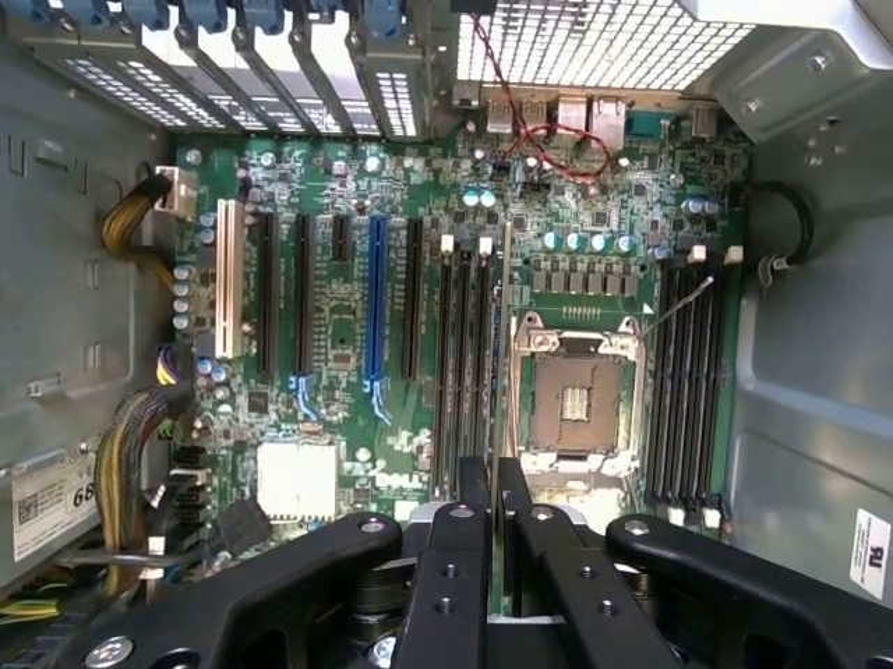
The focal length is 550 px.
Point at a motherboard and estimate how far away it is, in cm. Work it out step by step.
Location: (398, 310)
Edge pixels: (176, 330), (732, 317)
Size in pixels = sqrt((732 - 176)^2 + (330 - 317)^2) = 556 px
True size ≈ 31.8 cm
Depth = focal length * true size / size in pixels = 550 * 31.8 / 556 = 31.5 cm
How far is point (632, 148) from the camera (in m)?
0.31
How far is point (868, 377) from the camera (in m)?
0.22
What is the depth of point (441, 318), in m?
0.31
